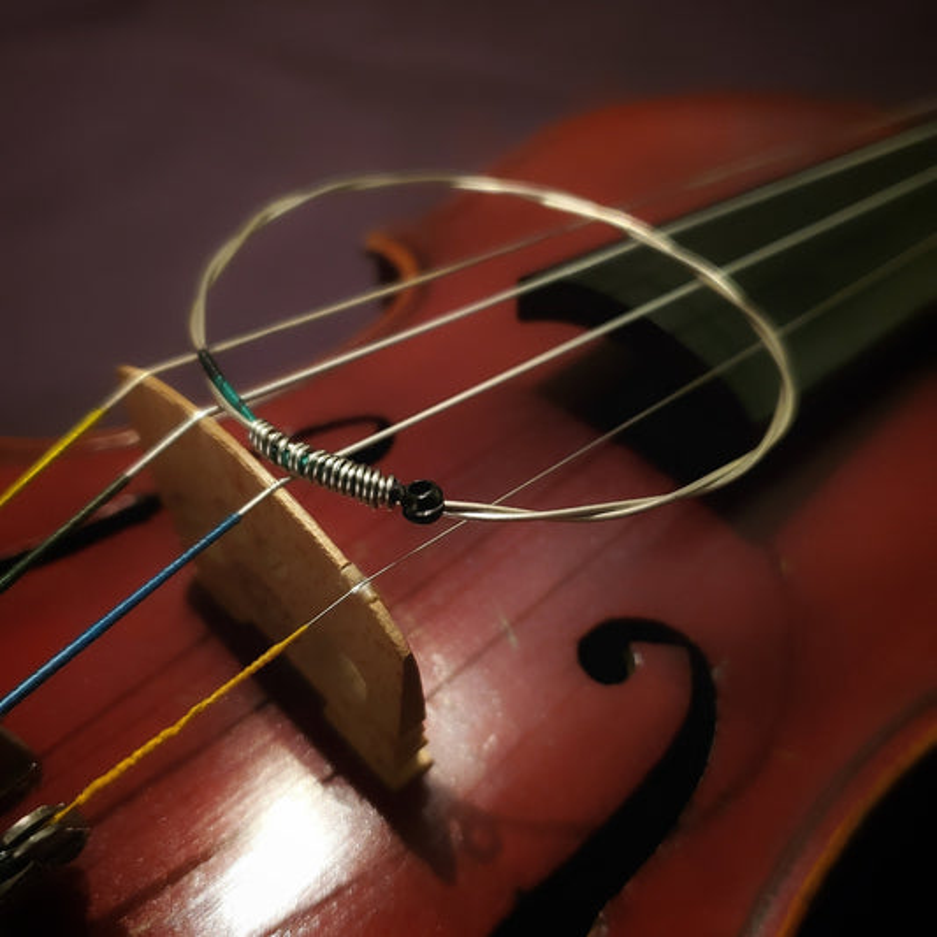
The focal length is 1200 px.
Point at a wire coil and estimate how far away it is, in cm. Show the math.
Pixel: (326, 468)
Edges: (248, 435), (399, 500)
Size in the image = sqrt((399 - 248)**2 + (500 - 435)**2) = 164 px
Real size ~ 1.4 cm
Distance = focal length * real size / size in the image = 1200 * 1.4 / 164 = 10.2 cm
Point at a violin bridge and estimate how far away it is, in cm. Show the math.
Pixel: (287, 582)
Edges: (125, 368), (428, 765)
Size in the image = sqrt((428 - 125)**2 + (765 - 368)**2) = 499 px
Real size ~ 4.5 cm
Distance = focal length * real size / size in the image = 1200 * 4.5 / 499 = 10.8 cm
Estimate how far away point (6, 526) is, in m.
0.136
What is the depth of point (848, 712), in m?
0.128
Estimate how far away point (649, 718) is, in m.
0.122
